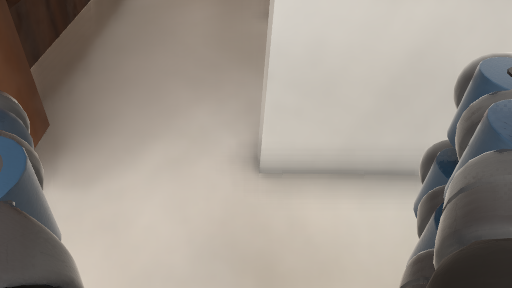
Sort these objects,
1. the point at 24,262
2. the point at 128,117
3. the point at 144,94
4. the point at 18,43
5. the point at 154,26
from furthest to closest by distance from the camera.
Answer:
the point at 154,26
the point at 144,94
the point at 128,117
the point at 18,43
the point at 24,262

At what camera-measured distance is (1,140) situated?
0.262 ft

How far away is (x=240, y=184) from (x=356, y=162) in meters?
0.107

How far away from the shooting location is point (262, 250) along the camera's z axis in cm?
27.8

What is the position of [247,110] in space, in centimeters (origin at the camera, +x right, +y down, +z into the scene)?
(-1.0, -3.7, 41.9)

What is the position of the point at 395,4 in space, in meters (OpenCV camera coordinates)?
(0.093, -0.093, 0.249)

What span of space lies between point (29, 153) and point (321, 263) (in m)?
0.226

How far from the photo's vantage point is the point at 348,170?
1.131 feet

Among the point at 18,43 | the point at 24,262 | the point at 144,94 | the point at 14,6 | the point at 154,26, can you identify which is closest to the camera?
the point at 24,262

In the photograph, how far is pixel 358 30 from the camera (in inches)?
10.22

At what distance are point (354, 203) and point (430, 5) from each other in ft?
0.533

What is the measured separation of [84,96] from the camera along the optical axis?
0.421 m

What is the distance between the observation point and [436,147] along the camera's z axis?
0.400 feet

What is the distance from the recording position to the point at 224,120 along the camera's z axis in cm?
40.2

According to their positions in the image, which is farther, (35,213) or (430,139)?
(430,139)

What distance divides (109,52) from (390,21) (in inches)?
15.19

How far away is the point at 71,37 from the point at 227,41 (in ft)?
0.730

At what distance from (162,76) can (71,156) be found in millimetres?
164

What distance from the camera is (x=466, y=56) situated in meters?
0.276

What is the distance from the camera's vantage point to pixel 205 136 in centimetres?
37.9

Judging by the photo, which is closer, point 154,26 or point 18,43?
point 18,43

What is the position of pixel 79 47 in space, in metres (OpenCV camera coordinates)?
(-0.242, -0.132, 0.513)

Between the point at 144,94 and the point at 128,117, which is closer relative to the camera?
the point at 128,117
